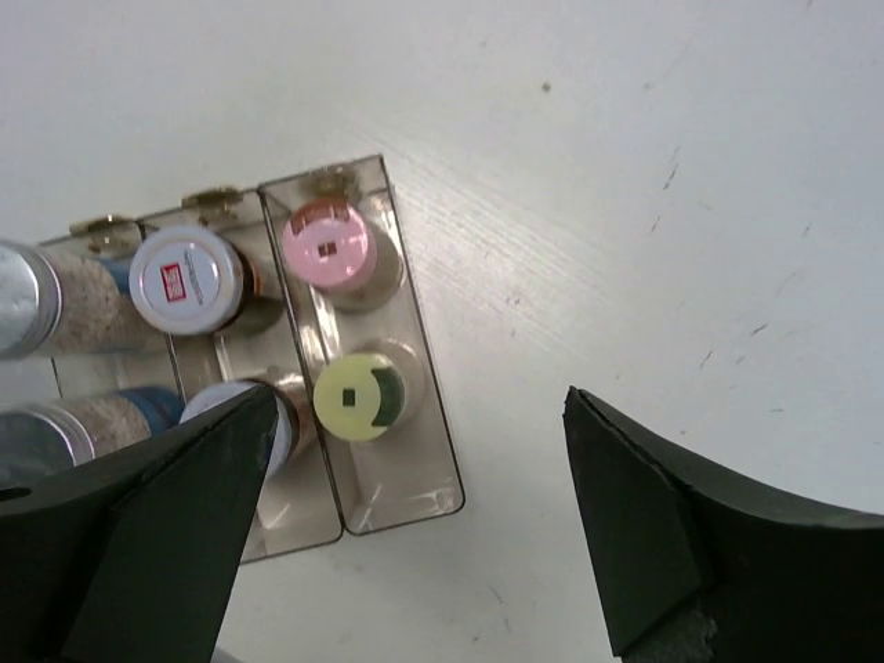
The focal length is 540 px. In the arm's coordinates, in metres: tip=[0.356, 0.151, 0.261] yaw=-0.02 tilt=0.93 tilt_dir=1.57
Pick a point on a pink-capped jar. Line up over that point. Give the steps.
Pink-capped jar: at (336, 252)
Where the gripper would land: (441, 375)
Gap right in the picture ≈ -0.053 m
Gap up in the picture ≈ 0.068 m
Picture right, in the arm's axes = (cos(yaw), sin(yaw)) = (cos(-0.02), sin(-0.02)) = (1.000, -0.020)
Picture up, in the arm's axes = (-sin(yaw), cos(yaw)) = (0.020, 1.000)
Move = gap right × picture right + gap up × picture up = -0.053 × (1.000, -0.020) + 0.068 × (0.020, 1.000) = (-0.052, 0.069) m
Target = tip + move = (0.356, 0.151) + (-0.052, 0.069) = (0.304, 0.220) m
Length of the move = √((-0.052)² + 0.069²) = 0.086 m
Lined up to begin with (within 0.02 m)? 0.086 ≥ 0.02, so no
